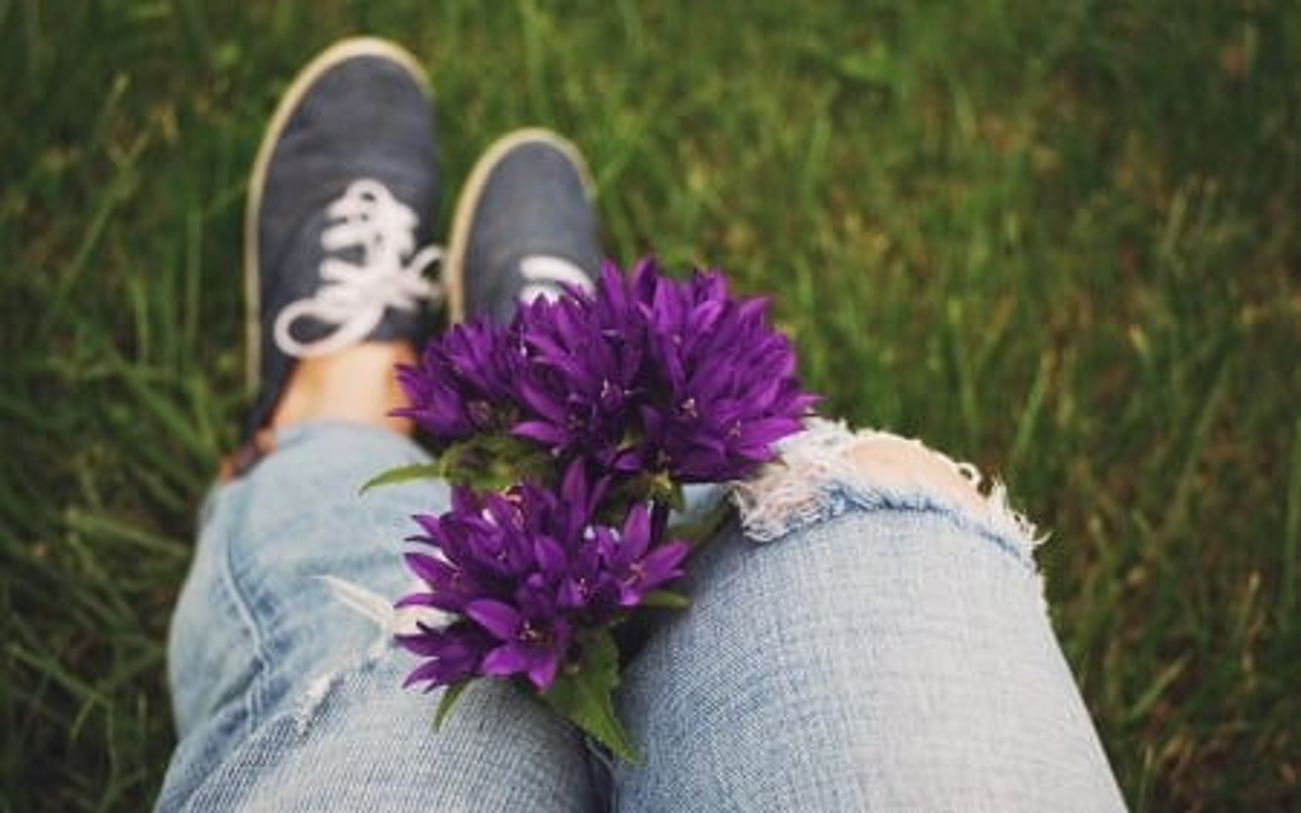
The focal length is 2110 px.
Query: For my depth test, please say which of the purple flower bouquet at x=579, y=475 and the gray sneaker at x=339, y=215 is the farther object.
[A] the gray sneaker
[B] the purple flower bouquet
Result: A
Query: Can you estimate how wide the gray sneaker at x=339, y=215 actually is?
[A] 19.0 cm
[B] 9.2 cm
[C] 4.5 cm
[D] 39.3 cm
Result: B
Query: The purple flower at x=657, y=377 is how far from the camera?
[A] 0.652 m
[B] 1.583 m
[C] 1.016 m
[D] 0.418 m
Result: A
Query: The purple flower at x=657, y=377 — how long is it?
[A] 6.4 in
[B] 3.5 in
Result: B
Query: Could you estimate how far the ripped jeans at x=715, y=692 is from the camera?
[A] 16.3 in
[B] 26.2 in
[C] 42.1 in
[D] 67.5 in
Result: B
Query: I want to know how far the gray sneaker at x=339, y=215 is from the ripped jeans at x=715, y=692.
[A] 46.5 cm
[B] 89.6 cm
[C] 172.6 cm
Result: A
